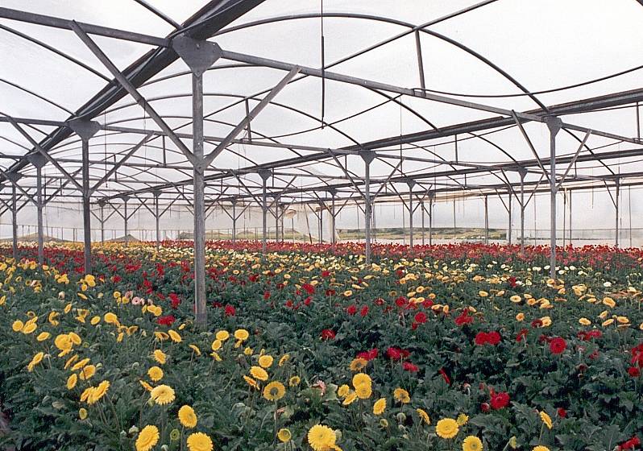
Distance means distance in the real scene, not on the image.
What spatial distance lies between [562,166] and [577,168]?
59cm

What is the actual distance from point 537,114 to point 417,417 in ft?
21.1

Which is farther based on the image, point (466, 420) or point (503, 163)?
point (503, 163)

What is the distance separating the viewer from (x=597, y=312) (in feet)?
15.1

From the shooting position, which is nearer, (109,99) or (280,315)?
(280,315)

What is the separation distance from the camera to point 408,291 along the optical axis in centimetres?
578

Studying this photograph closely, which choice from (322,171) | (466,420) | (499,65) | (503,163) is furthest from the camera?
(322,171)

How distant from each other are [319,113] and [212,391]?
6320 mm

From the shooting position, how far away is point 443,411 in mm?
2566

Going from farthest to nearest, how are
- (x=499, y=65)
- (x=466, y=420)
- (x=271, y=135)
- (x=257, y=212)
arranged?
(x=257, y=212) → (x=271, y=135) → (x=499, y=65) → (x=466, y=420)

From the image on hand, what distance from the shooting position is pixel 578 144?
1053 centimetres

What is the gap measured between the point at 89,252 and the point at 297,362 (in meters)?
5.66

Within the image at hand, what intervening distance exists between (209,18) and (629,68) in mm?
4973

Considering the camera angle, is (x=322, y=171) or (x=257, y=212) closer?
(x=322, y=171)

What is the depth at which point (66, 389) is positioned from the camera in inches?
98.3

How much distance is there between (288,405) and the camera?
8.06 feet

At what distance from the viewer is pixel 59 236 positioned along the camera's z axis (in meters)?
40.8

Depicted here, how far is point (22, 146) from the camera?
9.94m

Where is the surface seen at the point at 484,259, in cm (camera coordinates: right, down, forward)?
(369, 77, 1093)

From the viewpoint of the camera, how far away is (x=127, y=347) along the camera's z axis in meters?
3.16

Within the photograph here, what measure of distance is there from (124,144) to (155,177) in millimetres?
7404

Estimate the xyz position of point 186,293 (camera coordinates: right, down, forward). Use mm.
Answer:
(-1738, 877, 6227)

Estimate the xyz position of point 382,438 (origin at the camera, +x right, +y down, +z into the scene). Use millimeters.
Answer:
(272, 952, 2160)
